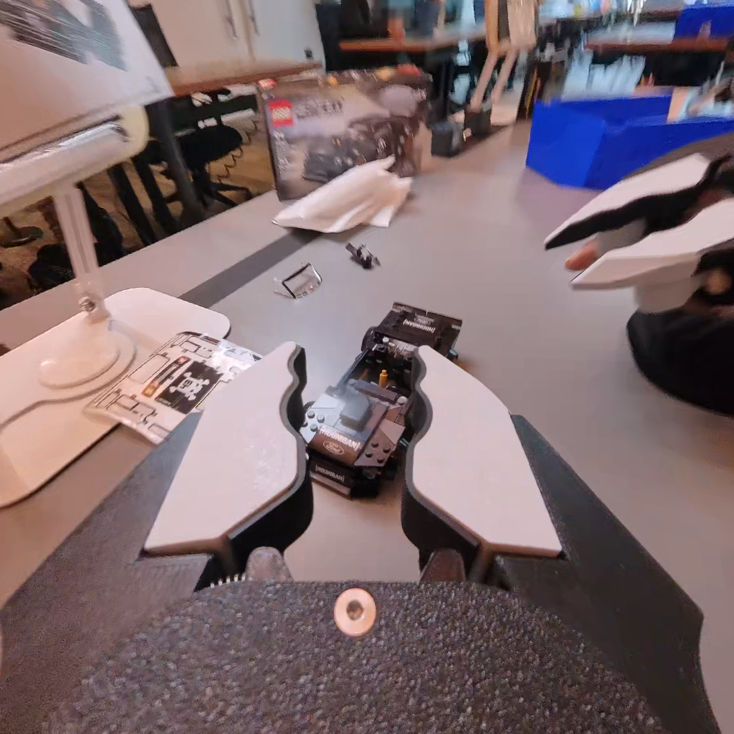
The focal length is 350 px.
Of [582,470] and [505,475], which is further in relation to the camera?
[582,470]

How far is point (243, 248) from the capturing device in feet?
1.543

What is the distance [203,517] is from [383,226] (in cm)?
49.8

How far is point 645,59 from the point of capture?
2.102 m

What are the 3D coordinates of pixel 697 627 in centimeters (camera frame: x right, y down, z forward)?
(15.9, 12.6, 16.7)

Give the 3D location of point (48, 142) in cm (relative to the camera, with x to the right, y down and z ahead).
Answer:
(-18.8, -13.3, 20.4)

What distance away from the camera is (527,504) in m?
0.069

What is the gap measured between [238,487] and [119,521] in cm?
2.1

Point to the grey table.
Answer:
(529,408)

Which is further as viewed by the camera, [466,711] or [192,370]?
[192,370]

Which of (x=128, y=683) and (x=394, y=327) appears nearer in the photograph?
(x=128, y=683)

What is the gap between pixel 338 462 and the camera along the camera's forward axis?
0.213 m

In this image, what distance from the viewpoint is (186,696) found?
40 mm

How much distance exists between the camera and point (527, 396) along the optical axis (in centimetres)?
27.4

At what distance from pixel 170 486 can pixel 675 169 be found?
30.8 centimetres

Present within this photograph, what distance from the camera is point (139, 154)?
121.0 centimetres

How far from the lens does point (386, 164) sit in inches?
19.09

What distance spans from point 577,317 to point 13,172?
432mm
